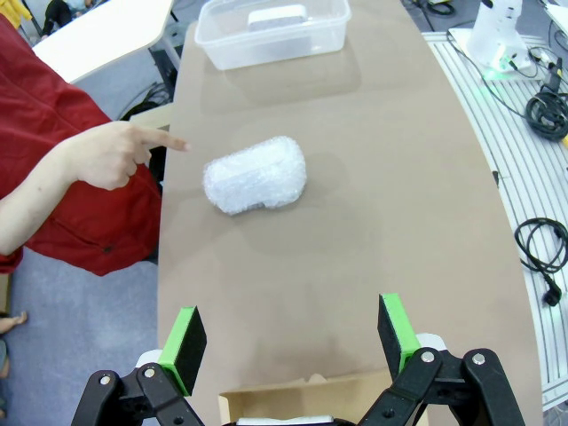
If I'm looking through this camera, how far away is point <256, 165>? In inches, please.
I'd estimate 18.2 inches.
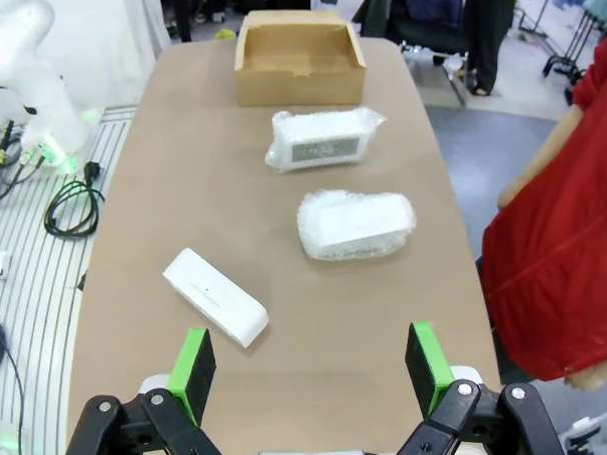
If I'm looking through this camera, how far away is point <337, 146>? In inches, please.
I'd estimate 22.6 inches.
